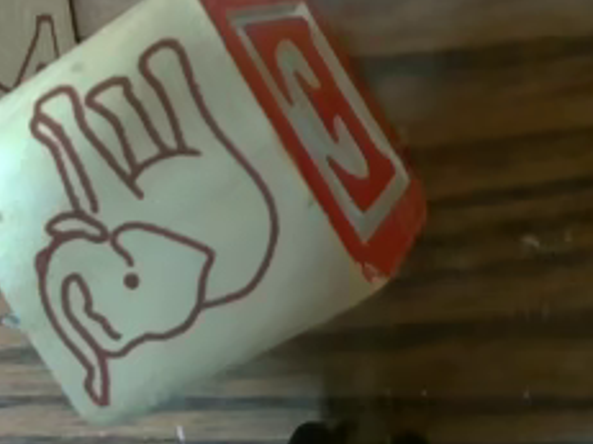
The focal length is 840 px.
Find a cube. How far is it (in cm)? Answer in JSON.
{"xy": [180, 193], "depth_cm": 6.7}
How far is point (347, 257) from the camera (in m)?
0.066
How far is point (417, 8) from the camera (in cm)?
9.1
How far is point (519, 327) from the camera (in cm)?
9.6
